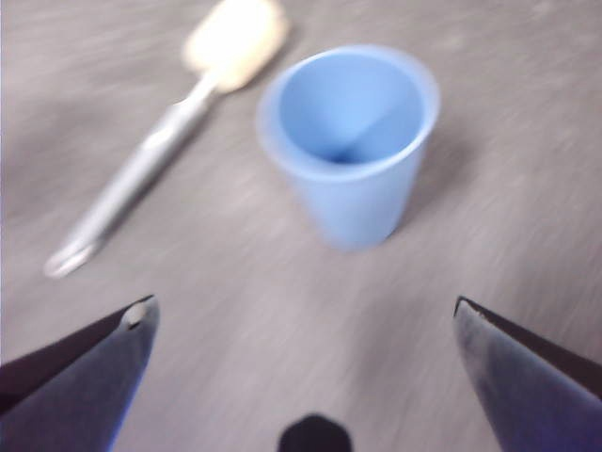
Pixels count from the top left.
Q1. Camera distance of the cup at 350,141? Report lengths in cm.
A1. 27.1

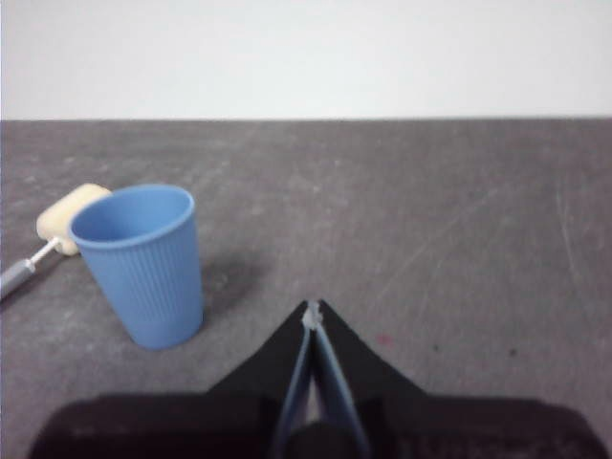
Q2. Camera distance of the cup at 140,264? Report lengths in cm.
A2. 27.5

